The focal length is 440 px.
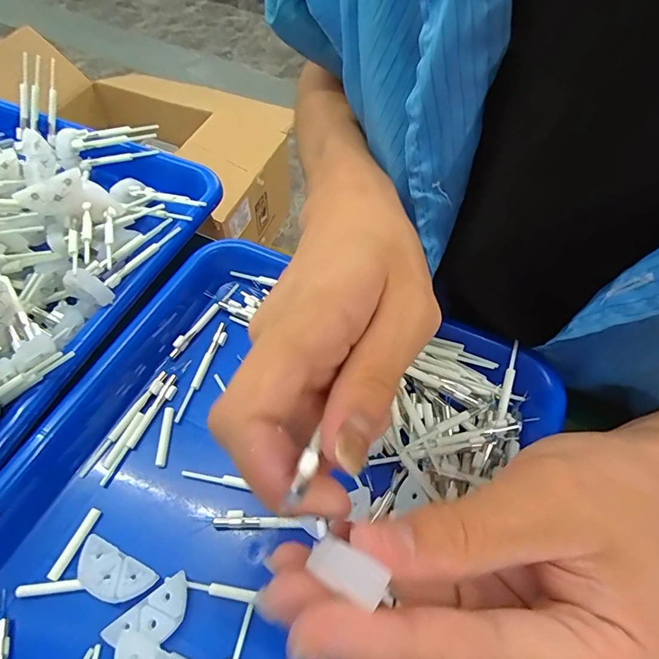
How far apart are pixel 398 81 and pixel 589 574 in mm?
203

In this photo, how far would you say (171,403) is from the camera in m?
0.262

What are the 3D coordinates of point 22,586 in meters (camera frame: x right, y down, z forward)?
(-0.143, 0.120, 0.206)

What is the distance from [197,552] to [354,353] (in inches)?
5.73

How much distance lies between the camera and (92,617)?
0.667 feet

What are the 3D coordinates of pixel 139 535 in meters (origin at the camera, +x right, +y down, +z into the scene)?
(-0.096, 0.104, 0.224)

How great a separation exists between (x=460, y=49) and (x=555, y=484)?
0.157 meters

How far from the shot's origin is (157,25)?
186.7 cm

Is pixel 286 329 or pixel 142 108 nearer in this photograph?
pixel 286 329

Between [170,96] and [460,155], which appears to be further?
[170,96]

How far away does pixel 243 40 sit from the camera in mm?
1868

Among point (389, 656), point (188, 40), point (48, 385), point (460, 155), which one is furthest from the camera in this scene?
point (188, 40)

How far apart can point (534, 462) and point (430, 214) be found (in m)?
0.130

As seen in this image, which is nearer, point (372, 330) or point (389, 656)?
point (389, 656)

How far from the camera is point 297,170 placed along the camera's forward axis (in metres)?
1.388

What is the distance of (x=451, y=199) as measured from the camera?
21.6cm

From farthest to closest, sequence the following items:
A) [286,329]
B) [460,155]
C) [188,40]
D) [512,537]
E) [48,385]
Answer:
[188,40] > [48,385] > [460,155] > [286,329] > [512,537]

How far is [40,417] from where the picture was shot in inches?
9.09

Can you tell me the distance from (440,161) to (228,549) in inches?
8.47

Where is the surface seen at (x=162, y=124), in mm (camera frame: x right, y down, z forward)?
(-471, -576, 1245)

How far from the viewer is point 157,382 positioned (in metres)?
0.267

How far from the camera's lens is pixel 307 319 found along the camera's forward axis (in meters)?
0.140
